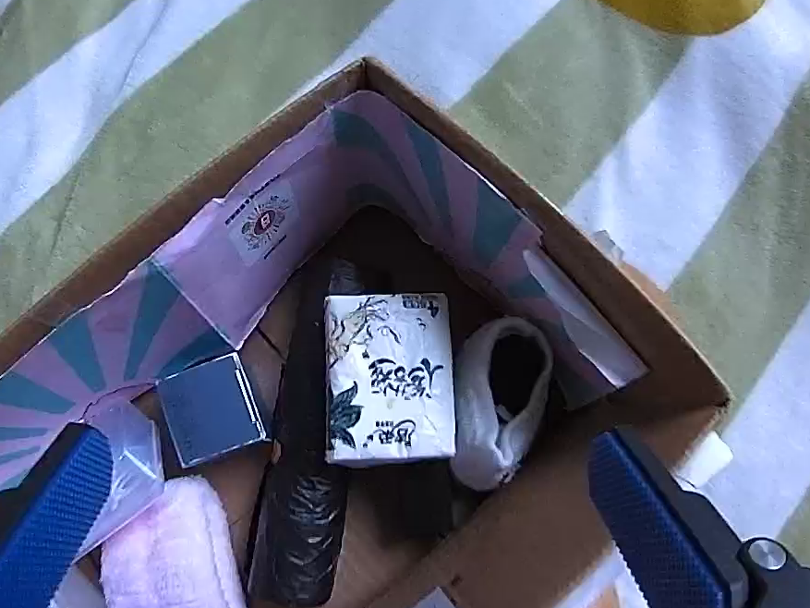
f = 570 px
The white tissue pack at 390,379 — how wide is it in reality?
4.6 cm

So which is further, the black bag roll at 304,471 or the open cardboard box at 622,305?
The black bag roll

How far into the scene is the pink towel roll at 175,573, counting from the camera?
19.1 cm

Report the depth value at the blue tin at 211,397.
21.7 cm

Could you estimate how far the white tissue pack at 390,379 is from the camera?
20.1 cm

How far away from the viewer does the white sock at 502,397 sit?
20.5 cm

